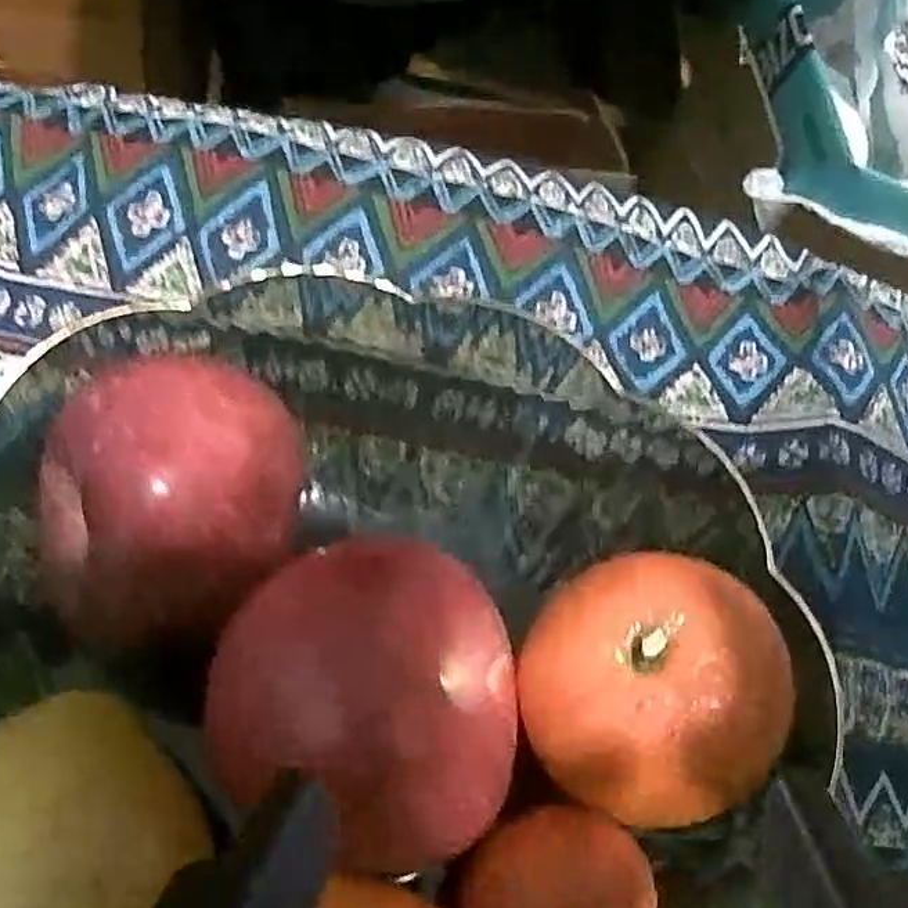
Input: When shrinking the frame from the left edge only, which survives the crop longest, the red apple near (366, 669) or the yellow-green fruit near (50, 825)?
Output: the red apple
Input: To move the view from the yellow-green fruit near (50, 825) over to the red apple, should the camera pan left or right?
Output: right
